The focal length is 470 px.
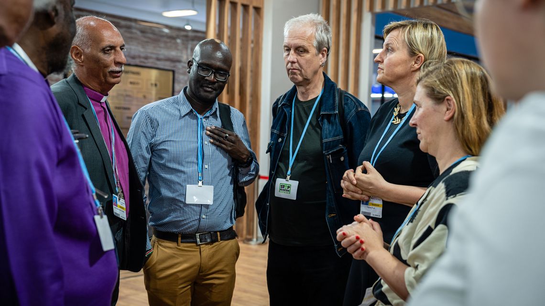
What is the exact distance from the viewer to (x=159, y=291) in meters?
2.59

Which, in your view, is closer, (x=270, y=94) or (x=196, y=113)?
(x=196, y=113)

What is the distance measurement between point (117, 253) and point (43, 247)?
106 cm

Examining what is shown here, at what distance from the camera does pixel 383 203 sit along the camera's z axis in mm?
2213

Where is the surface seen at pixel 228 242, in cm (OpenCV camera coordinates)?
(-26, 53, 275)

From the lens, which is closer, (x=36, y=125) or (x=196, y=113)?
(x=36, y=125)

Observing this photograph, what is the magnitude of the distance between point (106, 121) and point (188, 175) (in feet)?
1.76

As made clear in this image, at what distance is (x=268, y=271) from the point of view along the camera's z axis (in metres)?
2.74

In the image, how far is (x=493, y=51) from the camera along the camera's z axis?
0.58 m

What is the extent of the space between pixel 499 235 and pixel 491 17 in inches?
10.6

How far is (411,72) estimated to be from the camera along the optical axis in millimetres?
2279

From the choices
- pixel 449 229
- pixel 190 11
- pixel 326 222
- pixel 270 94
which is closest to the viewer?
pixel 449 229

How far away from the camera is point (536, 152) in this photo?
1.58ft

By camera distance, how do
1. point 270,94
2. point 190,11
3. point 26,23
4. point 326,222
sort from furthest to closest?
point 190,11 > point 270,94 > point 326,222 > point 26,23

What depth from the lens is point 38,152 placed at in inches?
42.5

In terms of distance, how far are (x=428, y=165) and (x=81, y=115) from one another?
5.12 feet

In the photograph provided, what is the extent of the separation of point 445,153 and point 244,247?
512 centimetres

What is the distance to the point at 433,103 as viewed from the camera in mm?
1510

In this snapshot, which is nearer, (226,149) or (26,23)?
(26,23)

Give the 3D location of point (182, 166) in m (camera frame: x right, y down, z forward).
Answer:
(-0.50, 0.07, 2.60)

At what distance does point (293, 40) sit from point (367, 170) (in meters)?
1.02

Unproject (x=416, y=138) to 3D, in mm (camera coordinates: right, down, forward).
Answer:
(644, -66, 2090)

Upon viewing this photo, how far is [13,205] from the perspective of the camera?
1054 millimetres
